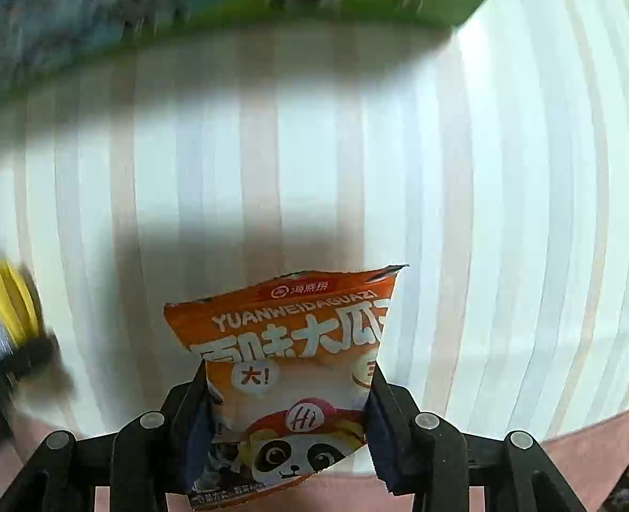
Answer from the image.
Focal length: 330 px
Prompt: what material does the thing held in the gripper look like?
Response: thin printed plastic film

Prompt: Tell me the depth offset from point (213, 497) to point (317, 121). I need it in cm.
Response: Roughly 6.5cm.

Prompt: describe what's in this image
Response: A black two-finger gripper holds an orange snack packet with a cartoon panda on it over a pale striped surface, with a green-edged object at the top and something yellow and black at the left.

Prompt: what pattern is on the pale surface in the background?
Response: pastel stripes

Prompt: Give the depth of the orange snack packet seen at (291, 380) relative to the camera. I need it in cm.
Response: Roughly 8.6cm.

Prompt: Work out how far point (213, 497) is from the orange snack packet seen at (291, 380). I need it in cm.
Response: Roughly 4.6cm.

